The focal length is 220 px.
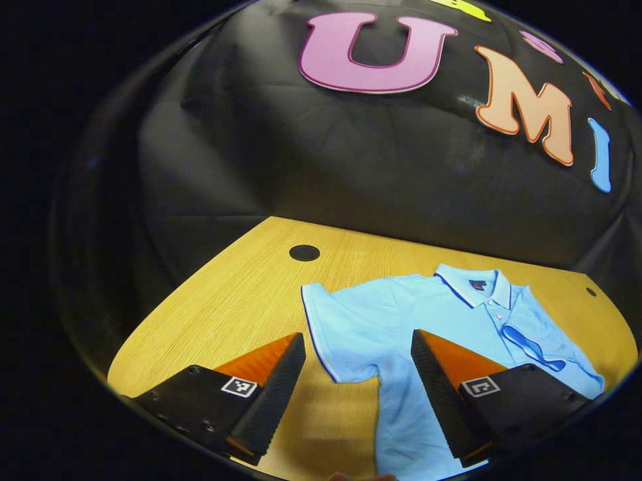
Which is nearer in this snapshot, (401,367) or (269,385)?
(269,385)

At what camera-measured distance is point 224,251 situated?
1.143 feet

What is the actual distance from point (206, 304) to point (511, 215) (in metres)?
0.599

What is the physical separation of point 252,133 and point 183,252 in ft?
1.365

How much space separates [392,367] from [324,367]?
68 mm

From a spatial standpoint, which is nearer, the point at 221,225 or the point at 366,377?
the point at 366,377

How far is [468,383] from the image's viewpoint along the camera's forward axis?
0.177 ft

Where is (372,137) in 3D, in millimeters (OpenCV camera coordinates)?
(86, -219, 347)

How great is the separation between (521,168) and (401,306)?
0.422 metres

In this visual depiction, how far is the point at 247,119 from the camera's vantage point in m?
0.370

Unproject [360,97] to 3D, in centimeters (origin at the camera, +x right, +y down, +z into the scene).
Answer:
(5.6, -30.7, 31.3)

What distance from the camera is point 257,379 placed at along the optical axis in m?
0.080

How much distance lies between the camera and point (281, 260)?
0.338 meters

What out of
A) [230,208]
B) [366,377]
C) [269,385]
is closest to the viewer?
[269,385]

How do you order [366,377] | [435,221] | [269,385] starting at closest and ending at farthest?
[269,385] → [366,377] → [435,221]

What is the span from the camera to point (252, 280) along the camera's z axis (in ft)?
0.949

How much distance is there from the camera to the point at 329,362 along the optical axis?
175 mm

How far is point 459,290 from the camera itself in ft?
0.914

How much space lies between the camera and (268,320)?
0.743 ft

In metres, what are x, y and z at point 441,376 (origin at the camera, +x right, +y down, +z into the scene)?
(0.055, 0.077, 0.072)

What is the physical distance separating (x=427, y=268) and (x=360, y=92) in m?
0.401

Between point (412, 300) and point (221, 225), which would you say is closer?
point (412, 300)

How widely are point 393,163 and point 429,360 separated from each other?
0.370 m
